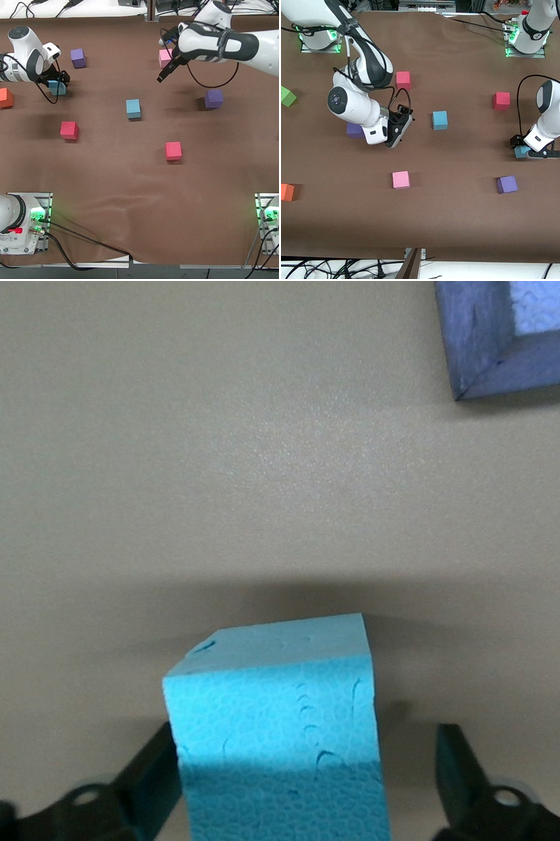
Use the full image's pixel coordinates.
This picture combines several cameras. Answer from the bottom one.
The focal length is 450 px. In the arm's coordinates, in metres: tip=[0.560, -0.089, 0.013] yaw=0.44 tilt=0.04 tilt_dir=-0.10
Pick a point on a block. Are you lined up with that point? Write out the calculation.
Block: pixel (274, 736)
Spot straight below the gripper: (313, 737)
Offset right in the picture ~ -0.009 m
Offset up in the picture ~ 0.020 m
Picture right, in the arm's axes = (cos(yaw), sin(yaw)) = (cos(0.44), sin(0.44)) = (0.905, 0.426)
Picture up, in the arm's axes = (-sin(yaw), cos(yaw)) = (-0.426, 0.905)
Move = offset right * picture right + offset up * picture up = -0.009 * (0.905, 0.426) + 0.020 * (-0.426, 0.905) = (-0.017, 0.014) m
Goal = tip + move = (0.560, -0.089) + (-0.017, 0.014) = (0.543, -0.075) m
Distance to move = sqrt((-0.017)**2 + 0.014**2) = 0.022 m
Lined up (within 0.02 m)? 0.022 >= 0.02, so no
